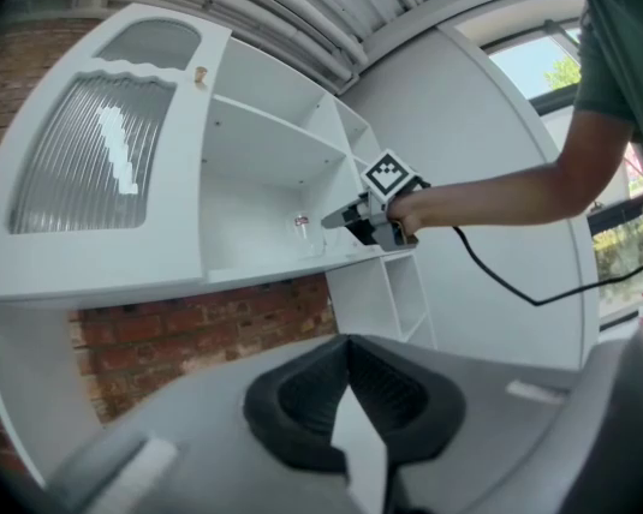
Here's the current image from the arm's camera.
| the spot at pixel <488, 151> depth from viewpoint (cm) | 59.7 |
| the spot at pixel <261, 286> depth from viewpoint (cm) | 56.3 |
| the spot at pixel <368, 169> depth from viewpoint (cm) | 25.6 |
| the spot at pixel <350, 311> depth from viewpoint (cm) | 57.1 |
